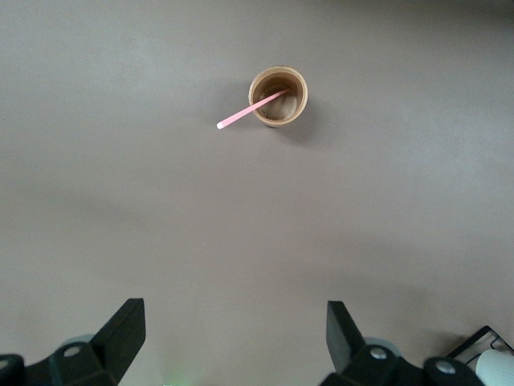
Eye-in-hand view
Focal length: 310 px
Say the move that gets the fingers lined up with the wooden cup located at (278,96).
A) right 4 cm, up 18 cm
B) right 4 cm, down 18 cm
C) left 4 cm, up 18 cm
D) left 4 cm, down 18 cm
A) right 4 cm, up 18 cm
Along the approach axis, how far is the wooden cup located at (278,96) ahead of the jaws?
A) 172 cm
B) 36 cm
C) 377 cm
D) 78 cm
B) 36 cm
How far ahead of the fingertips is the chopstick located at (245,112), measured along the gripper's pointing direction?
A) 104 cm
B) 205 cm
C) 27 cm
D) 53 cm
C) 27 cm
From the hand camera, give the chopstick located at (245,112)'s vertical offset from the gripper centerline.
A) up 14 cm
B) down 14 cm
A) up 14 cm
